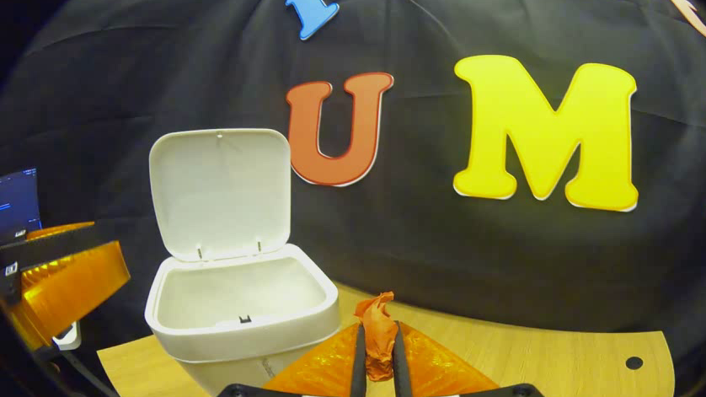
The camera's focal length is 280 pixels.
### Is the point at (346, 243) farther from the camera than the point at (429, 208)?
yes

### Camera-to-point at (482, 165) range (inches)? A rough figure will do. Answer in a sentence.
The point at (482, 165) is at a depth of 18 inches.

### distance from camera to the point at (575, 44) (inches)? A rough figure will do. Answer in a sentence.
From the viewpoint of this photo, the point at (575, 44) is 11 inches away.

